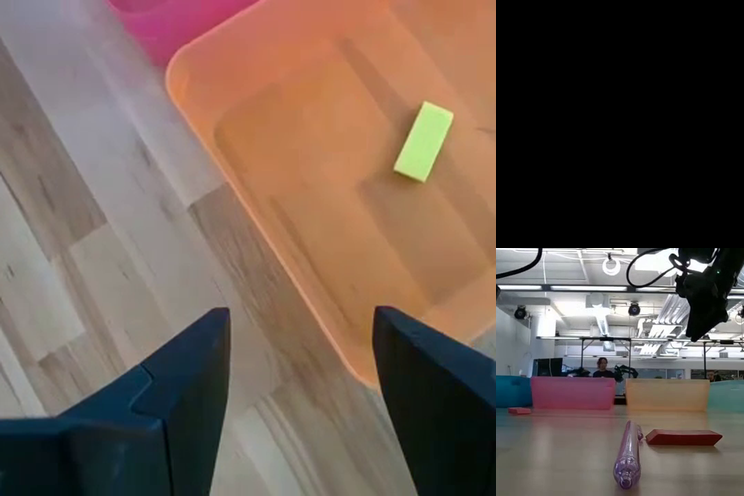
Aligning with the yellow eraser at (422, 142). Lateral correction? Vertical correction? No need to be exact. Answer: Right by 8 cm, up by 2 cm.
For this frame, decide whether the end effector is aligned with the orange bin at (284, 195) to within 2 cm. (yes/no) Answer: Yes.
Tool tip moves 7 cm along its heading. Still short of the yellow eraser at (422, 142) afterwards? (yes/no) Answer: Yes.
